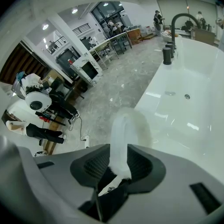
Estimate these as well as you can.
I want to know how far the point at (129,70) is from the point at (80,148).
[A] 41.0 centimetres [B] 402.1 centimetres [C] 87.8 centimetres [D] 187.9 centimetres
[D] 187.9 centimetres
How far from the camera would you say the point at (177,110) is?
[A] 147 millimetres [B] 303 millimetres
[A] 147 millimetres
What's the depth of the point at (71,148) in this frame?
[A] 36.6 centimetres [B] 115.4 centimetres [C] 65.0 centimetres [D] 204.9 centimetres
[B] 115.4 centimetres
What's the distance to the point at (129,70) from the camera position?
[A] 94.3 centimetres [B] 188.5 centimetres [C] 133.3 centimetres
[C] 133.3 centimetres
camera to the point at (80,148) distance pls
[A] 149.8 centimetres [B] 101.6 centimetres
[B] 101.6 centimetres
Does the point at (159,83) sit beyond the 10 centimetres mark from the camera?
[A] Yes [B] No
[A] Yes
